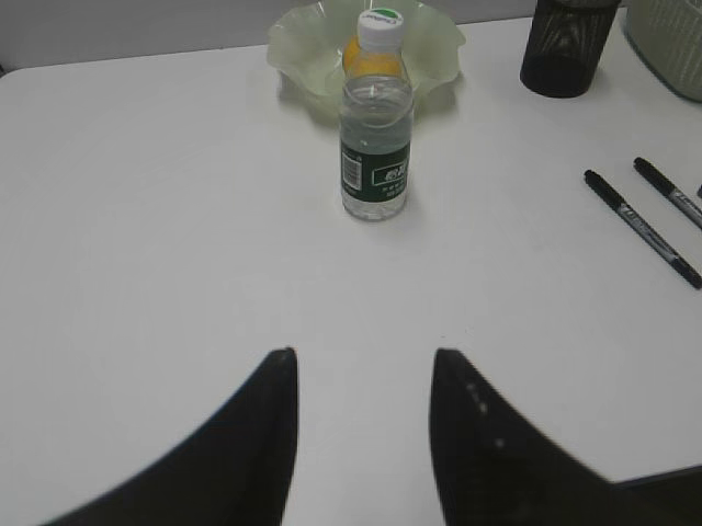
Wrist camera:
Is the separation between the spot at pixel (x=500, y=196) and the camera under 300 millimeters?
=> No.
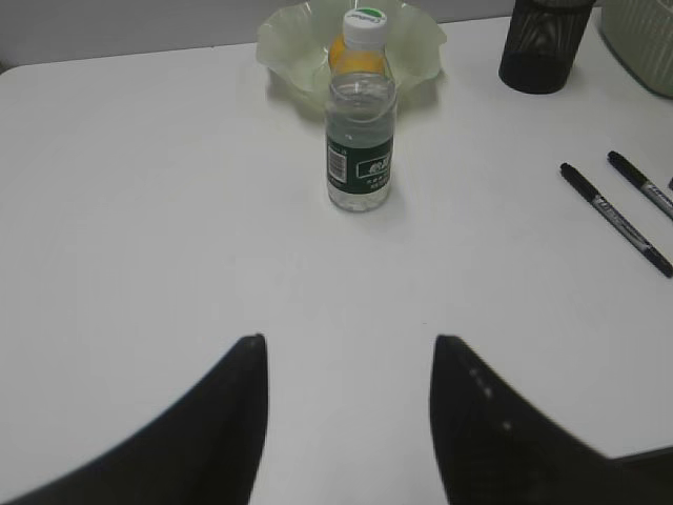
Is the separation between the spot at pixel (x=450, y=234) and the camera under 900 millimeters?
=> Yes.
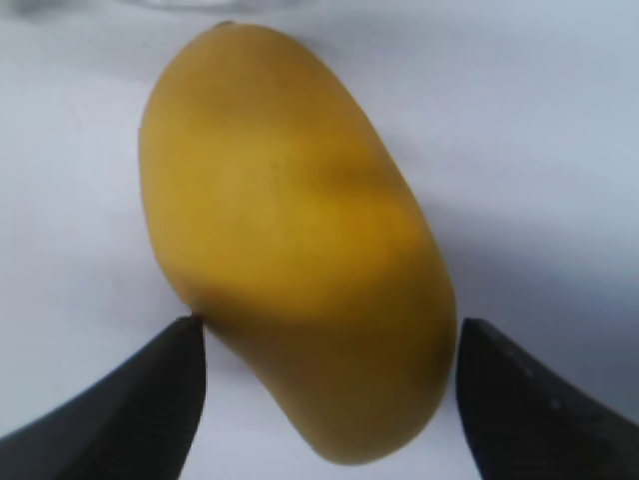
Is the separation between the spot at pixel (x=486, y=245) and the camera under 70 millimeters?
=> No.
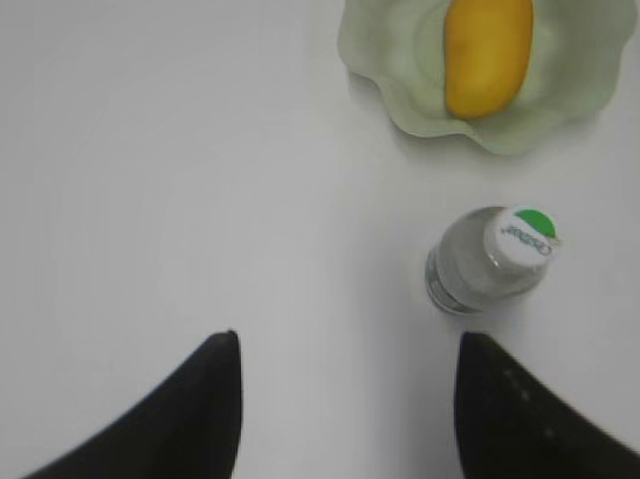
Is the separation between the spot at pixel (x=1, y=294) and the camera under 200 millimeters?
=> No.
